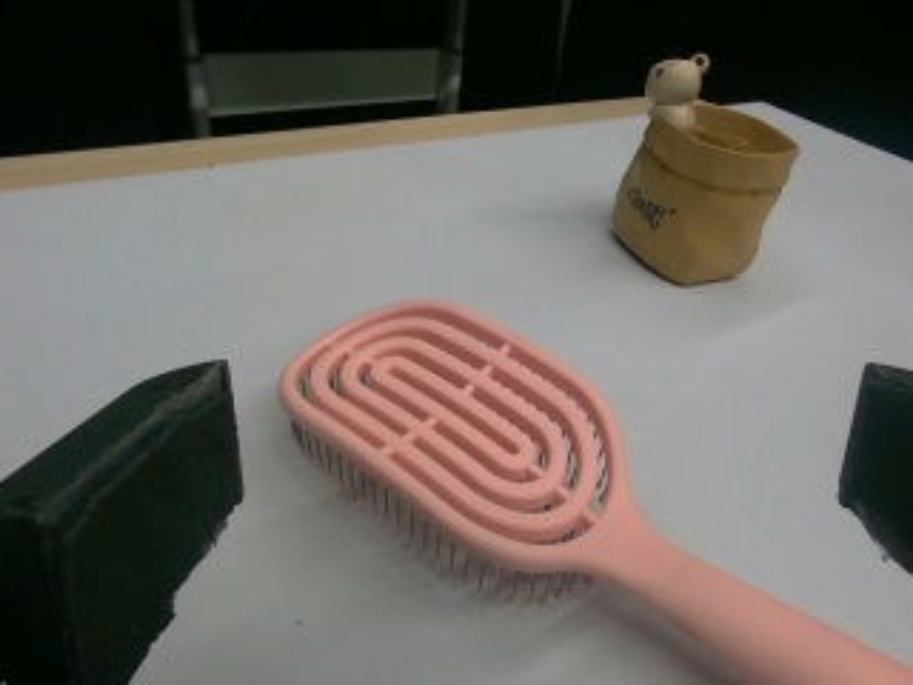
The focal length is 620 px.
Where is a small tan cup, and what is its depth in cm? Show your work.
Location: (706, 178)
Edge pixels: (632, 164), (763, 220)
Apparent size = √((763 − 632)² + (220 − 164)²) = 142 px
True size ≈ 7.5 cm
Distance = focal length × true size / apparent size = 620 × 7.5 / 142 = 32.7 cm
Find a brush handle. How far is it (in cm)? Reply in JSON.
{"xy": [771, 643], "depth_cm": 15.4}
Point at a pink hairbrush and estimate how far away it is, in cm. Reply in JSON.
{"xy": [460, 426], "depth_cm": 18.6}
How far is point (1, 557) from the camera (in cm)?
5.4
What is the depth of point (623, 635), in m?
0.180
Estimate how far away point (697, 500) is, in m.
0.223
